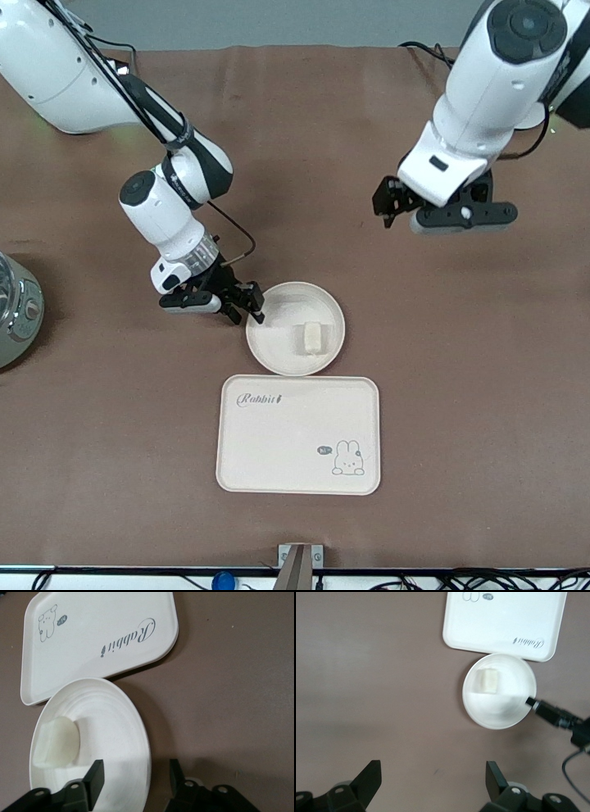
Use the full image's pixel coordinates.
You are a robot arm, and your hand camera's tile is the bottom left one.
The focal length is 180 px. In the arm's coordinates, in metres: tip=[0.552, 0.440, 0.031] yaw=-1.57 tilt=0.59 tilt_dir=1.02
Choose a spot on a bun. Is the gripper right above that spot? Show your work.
Bun: pixel (57, 743)
Going straight down, the gripper lands at: (144, 765)
Gap right in the picture ≈ -0.104 m
Gap up in the picture ≈ 0.021 m
Picture right, in the arm's axes = (cos(yaw), sin(yaw)) = (cos(-1.57), sin(-1.57)) = (0.001, -1.000)
Picture up, in the arm's axes = (-sin(yaw), cos(yaw)) = (1.000, 0.001)
Move = gap right · picture right + gap up · picture up = -0.104 · (0.001, -1.000) + 0.021 · (1.000, 0.001) = (0.021, 0.104) m
New position = tip + move = (0.552, 0.440) + (0.021, 0.104) = (0.573, 0.544) m
Distance to move = √(0.021² + 0.104²) = 0.106 m
Lined up (within 0.02 m)? 0.106 ≥ 0.02, so no
